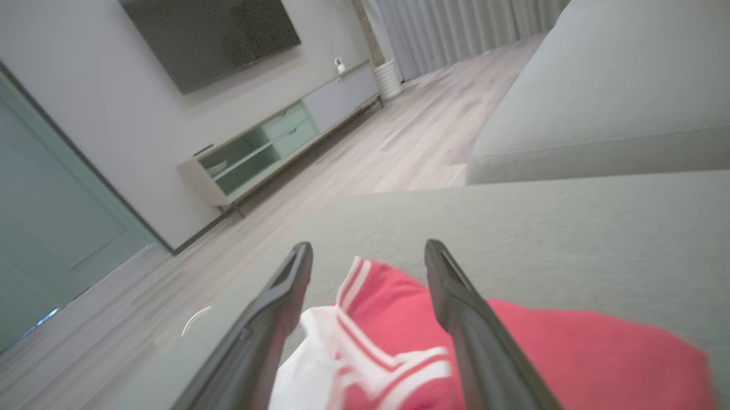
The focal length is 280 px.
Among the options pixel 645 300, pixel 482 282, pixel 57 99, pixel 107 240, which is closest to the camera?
pixel 645 300

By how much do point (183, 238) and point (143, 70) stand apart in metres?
1.16

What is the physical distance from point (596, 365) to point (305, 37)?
330.0 centimetres

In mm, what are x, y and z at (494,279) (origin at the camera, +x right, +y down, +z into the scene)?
(95, 39, 208)

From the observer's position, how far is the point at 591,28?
27.65 inches

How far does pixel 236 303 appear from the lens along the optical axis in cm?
37.3

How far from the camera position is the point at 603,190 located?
0.795 ft

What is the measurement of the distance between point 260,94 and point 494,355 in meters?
2.79

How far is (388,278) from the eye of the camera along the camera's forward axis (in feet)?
0.71

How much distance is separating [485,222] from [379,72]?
3329 millimetres

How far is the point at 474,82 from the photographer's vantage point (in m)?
2.25

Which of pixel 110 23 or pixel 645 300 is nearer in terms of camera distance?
pixel 645 300

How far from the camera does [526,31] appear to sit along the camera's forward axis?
2799 millimetres

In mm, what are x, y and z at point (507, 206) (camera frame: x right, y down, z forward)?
(142, -22, 281)

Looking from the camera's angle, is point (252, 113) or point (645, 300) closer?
point (645, 300)

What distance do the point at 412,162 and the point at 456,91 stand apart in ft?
3.84

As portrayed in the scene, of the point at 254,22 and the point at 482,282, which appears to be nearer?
the point at 482,282

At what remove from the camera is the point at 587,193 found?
247 mm

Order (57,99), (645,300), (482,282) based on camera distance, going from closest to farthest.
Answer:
(645,300) → (482,282) → (57,99)

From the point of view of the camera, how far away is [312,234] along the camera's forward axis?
0.44 m

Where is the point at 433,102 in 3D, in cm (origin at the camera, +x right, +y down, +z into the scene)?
(55.9, -103.5, 229.9)

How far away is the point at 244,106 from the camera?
2.32 meters

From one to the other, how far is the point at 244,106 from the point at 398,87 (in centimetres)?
182.6
